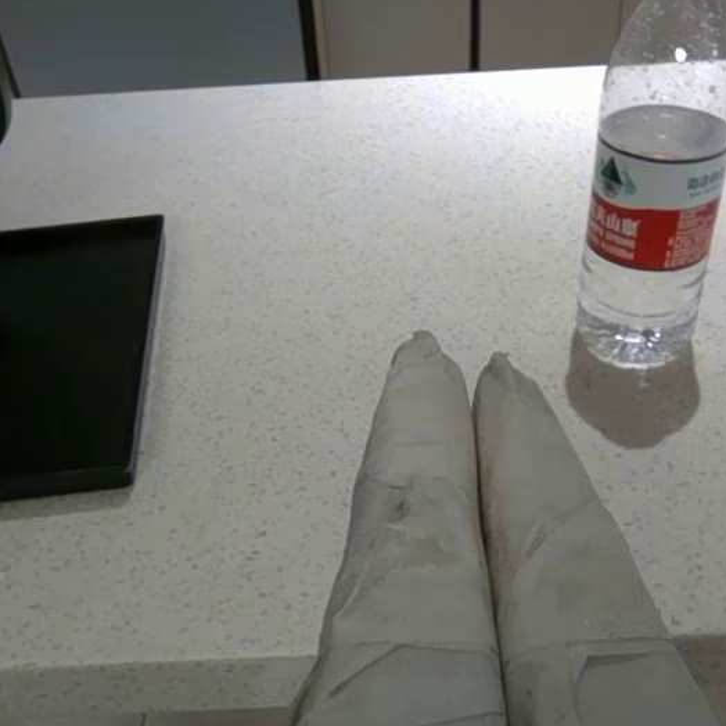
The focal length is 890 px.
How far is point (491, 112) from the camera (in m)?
0.70
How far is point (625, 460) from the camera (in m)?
0.42
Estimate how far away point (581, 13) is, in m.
1.75
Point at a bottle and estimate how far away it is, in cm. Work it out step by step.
Location: (662, 180)
Edge pixels: (593, 162), (725, 177)
Size in the image = √((725 - 593)² + (177 - 162)²) = 133 px
Physical size ≈ 5.9 cm
Distance = focal length × physical size / size in the image = 890 × 5.9 / 133 = 39.5 cm
